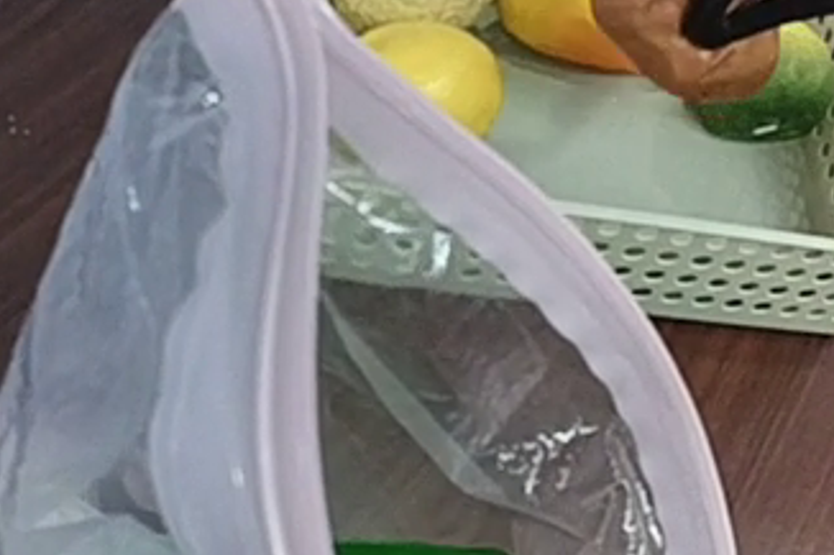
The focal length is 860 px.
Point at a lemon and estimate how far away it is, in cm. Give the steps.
Position in the image: (446, 60)
Edge pixels: (398, 21), (501, 109)
Apparent size = √((501 − 398)² + (109 − 21)²) = 135 px
True size ≈ 6.2 cm
Depth = focal length × true size ÷ apparent size = 860 × 6.2 ÷ 135 = 39.5 cm
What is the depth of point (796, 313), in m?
0.367
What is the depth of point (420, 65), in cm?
36.5
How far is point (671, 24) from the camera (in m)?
0.293
